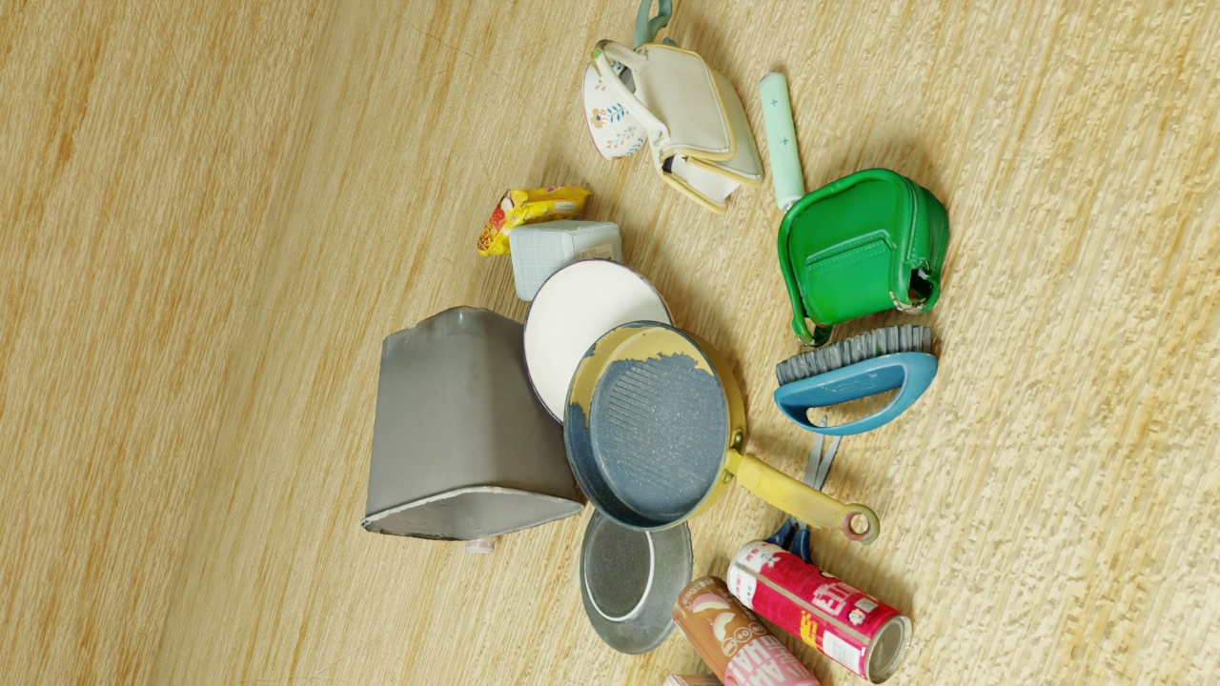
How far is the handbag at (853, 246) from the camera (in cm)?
68.0
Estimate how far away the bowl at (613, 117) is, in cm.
98.9
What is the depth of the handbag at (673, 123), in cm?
83.6
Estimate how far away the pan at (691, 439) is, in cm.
76.9
